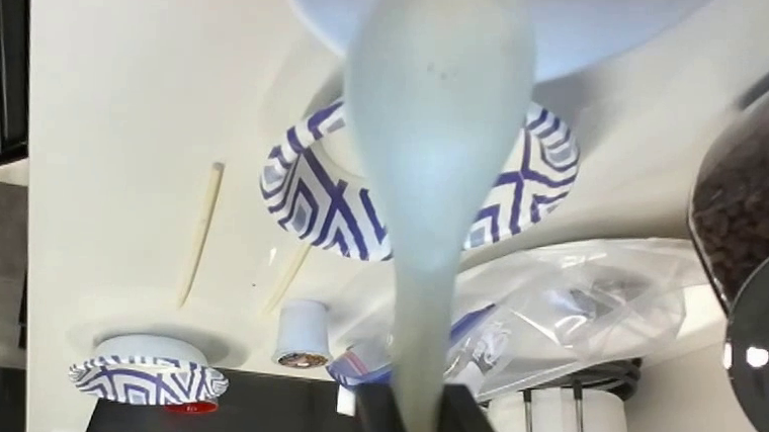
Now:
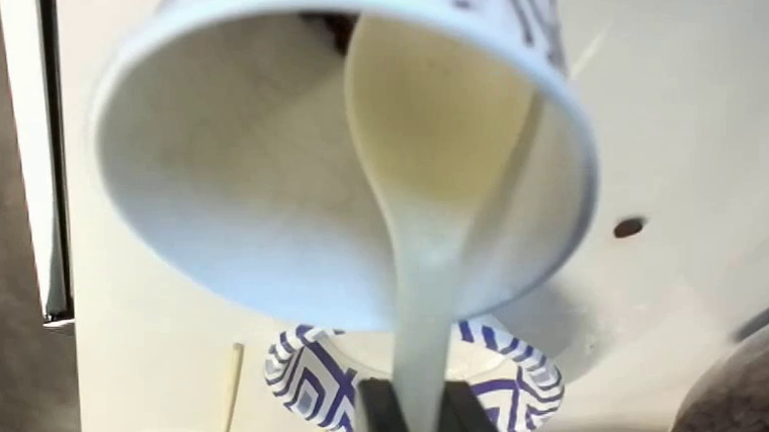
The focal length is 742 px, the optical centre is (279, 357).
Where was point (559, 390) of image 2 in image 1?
[575, 169]
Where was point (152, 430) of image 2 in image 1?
[109, 284]
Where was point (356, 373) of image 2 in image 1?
[347, 185]
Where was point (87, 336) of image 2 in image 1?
[45, 164]
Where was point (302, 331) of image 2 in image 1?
[315, 122]
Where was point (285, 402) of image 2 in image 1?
[280, 218]
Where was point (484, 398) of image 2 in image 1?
[483, 196]
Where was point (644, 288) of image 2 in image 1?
[667, 49]
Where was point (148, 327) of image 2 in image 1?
[115, 153]
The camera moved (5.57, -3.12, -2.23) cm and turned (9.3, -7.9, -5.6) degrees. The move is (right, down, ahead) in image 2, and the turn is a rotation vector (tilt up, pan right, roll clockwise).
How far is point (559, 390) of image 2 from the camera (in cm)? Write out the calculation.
Match in image 1: (575, 169)
Lens distortion: small
Without the rotation = (575, 169) rotated by (-9.3, 7.9, 5.6) degrees = (704, 321)
Shift in x = 704 - 559 = 145 px
Pixels from centre = 704 - 279 = 425 px
Depth = (focal length * move right - pixels from centre * move ahead) / shift = (742 * 5.57 - 425 * (-2.23)) / 145 = (4132.94 - (-947.75)) / 145 = 5080.69 / 145 = 35.0 cm
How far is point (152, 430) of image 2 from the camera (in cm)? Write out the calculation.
Match in image 1: (109, 284)
Lens distortion: small
Without the rotation = (109, 284) rotated by (-9.3, 7.9, 5.6) degrees = (216, 394)
Shift in x = 216 - 152 = 64 px
Pixels from centre = 216 - 279 = -63 px
Depth = (focal length * move right - pixels from centre * move ahead) / shift = (742 * 5.57 - (-63) * (-2.23)) / 64 = (4132.94 - 140.49) / 64 = 3992.45 / 64 = 62.4 cm
